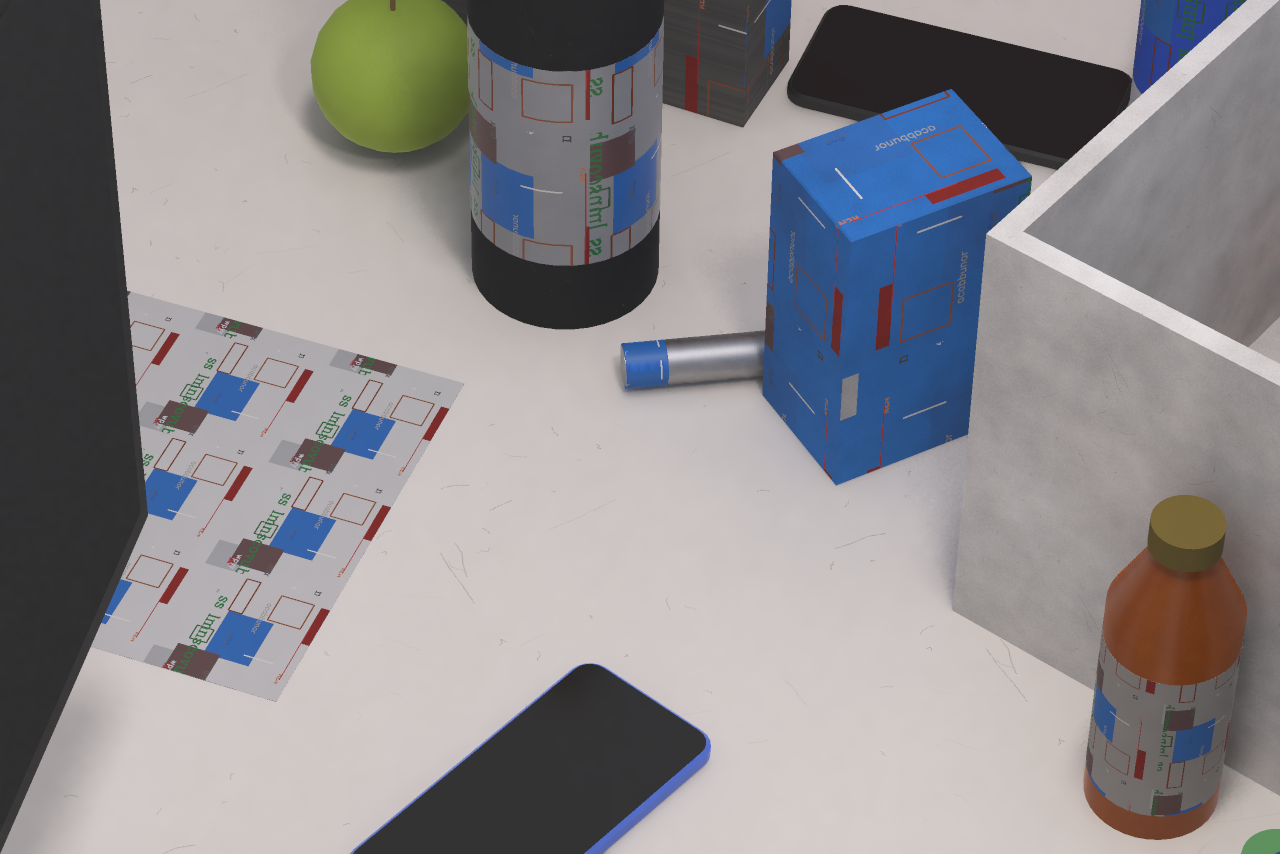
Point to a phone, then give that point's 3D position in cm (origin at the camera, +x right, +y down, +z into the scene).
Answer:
[981, 70], at (16.8, -17.5, 217.4)

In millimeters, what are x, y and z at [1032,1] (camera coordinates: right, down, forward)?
(197, -214, 2226)

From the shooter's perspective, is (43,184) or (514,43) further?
(514,43)

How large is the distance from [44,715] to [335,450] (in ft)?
1.104

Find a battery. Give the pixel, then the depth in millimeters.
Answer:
[692, 359], 2010 millimeters

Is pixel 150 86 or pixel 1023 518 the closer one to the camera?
pixel 1023 518

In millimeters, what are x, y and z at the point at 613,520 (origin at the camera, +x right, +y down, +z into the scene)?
(-12, 41, 1961)

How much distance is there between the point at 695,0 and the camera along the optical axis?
2.111 meters

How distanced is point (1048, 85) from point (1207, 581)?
18.80 inches

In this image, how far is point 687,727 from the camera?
6.114 feet

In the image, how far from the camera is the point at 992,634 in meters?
1.915

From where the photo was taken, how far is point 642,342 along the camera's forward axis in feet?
6.610

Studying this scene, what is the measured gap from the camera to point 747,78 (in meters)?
2.134

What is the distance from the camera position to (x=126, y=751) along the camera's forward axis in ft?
6.105

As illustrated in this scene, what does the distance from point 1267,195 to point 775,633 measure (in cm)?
29.9

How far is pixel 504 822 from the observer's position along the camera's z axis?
1.825 meters

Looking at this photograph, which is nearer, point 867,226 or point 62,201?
point 62,201

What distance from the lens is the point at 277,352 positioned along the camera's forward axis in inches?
80.14

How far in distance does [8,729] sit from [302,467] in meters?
0.367
